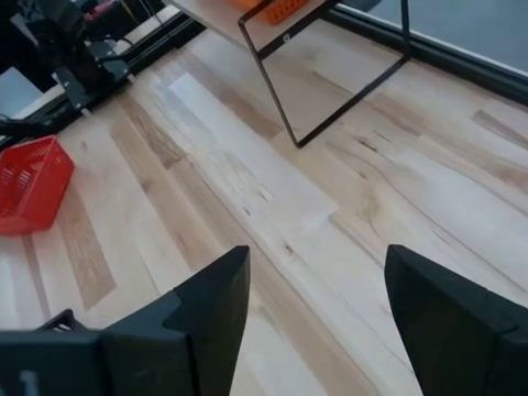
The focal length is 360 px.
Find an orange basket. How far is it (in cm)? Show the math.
Position in the image: (3, 205)
Endpoints: (1, 234), (54, 138)
Size in pixels = √((54 − 1)² + (234 − 138)²) = 110 px
Physical size ≈ 16.3 cm
Depth = focal length × physical size ÷ size in pixels = 360 × 16.3 ÷ 110 = 53.3 cm
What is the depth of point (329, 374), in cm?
31.0
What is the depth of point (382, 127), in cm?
44.1
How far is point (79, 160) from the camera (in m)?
0.61
